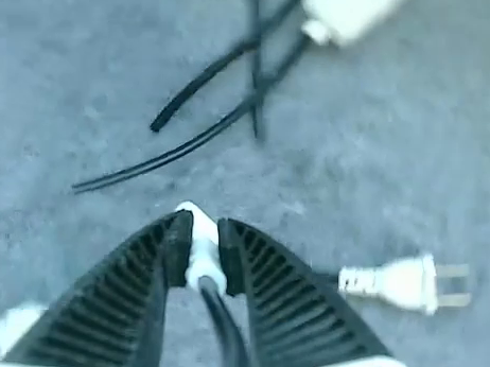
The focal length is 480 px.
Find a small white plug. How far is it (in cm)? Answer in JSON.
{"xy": [404, 282], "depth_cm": 20.2}
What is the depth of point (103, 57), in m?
0.239
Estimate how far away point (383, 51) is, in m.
0.229
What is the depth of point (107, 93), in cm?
23.5
